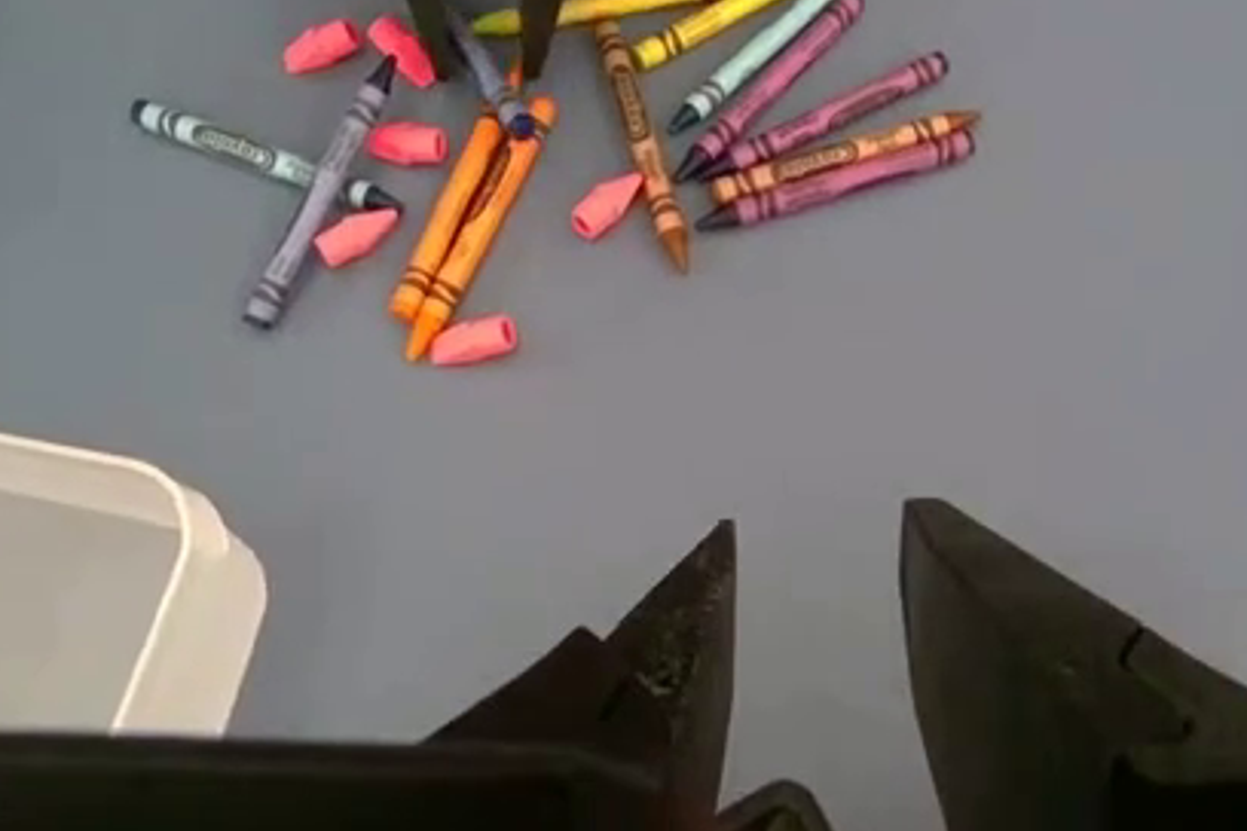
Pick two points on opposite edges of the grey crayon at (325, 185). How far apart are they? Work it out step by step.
Actual span: about 9.0 cm
Opposite edges: (256, 325), (390, 58)
Span in pixels = sqrt((390 - 256)^2 + (325 - 58)^2) = 299 px
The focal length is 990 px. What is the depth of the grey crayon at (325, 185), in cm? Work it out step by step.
Depth = focal length * actual span / span in pixels = 990 * 9.0 / 299 = 29.8 cm
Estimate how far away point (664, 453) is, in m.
0.285
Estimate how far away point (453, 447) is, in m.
0.283
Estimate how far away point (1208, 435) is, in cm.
29.4
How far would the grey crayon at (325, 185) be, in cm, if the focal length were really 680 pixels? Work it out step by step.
Depth = focal length * actual span / span in pixels = 680 * 9.0 / 299 = 20.5 cm
